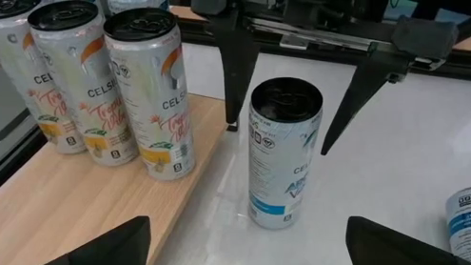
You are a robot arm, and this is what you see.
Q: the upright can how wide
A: Around 52 millimetres.
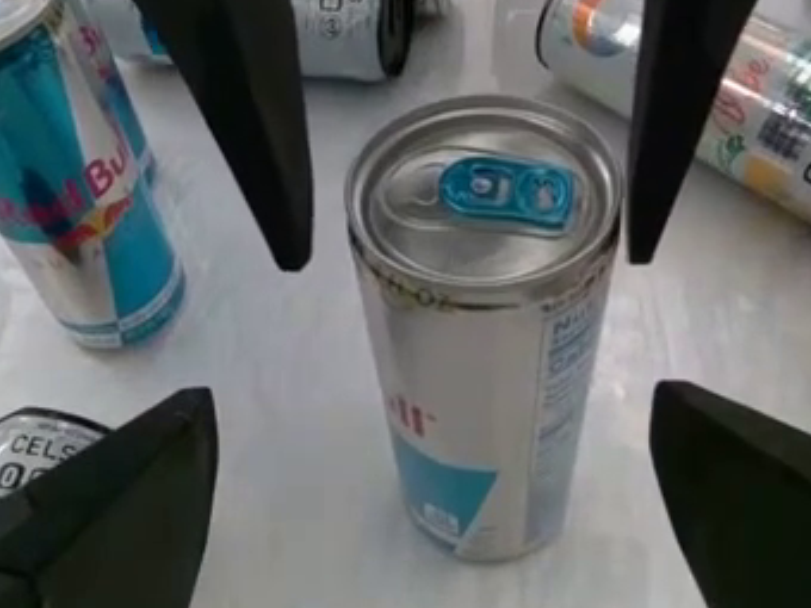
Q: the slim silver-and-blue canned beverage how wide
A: Around 46 millimetres.
